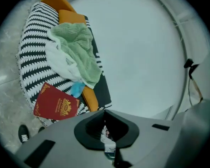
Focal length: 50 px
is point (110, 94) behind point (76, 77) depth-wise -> yes
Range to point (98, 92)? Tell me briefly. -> Maybe 67.7cm.
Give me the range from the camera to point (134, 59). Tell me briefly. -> Close to 64.3cm.
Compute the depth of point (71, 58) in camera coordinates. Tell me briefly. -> Depth: 34.9cm.
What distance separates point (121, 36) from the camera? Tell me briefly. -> Point (121, 36) sits about 57.0cm away.
